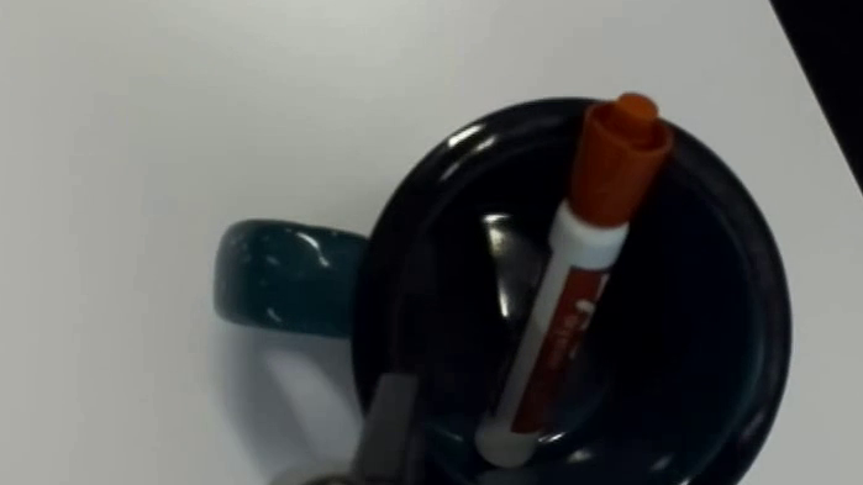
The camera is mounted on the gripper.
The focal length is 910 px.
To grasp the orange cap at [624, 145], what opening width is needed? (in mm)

17 millimeters, roughly.

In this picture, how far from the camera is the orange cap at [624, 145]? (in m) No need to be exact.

Roughly 0.19 meters.

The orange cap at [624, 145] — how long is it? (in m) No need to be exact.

It's about 0.03 meters long.

